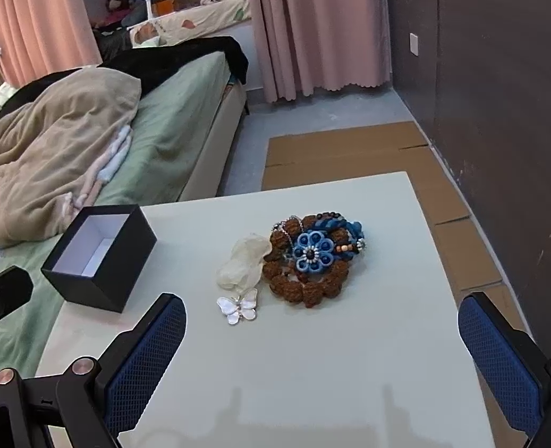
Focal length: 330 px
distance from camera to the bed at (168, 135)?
It's about 751 millimeters away.

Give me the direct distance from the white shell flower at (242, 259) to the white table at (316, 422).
I'd say 178 millimeters.

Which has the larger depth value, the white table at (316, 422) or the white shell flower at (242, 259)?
Farther: the white shell flower

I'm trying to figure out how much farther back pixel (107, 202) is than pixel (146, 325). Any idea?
Just about 437 millimeters.

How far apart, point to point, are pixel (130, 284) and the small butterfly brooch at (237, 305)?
Estimated: 139 millimeters.

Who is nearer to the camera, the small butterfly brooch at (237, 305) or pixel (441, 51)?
I'd say the small butterfly brooch at (237, 305).

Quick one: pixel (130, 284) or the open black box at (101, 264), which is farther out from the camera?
Farther: pixel (130, 284)

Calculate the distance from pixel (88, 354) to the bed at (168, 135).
Approximately 581 millimeters.

